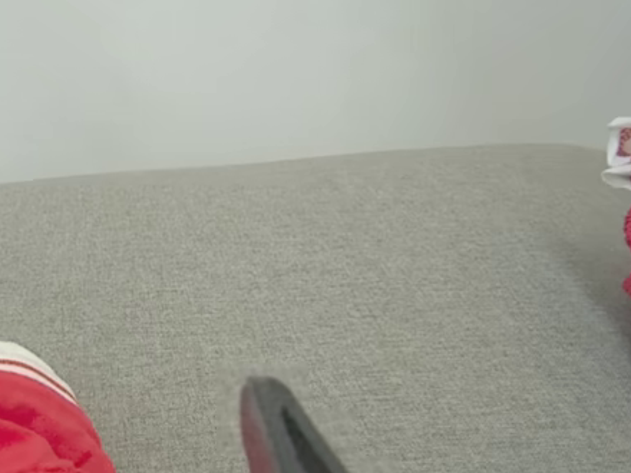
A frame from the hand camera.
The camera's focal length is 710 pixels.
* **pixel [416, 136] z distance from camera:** 26 inches.
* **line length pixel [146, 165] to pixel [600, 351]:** 16 inches.
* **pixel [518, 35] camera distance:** 25 inches.
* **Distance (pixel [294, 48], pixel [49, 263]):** 14 inches.
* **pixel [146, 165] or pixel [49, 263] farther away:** Pixel [146, 165].
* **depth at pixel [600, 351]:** 11 inches.
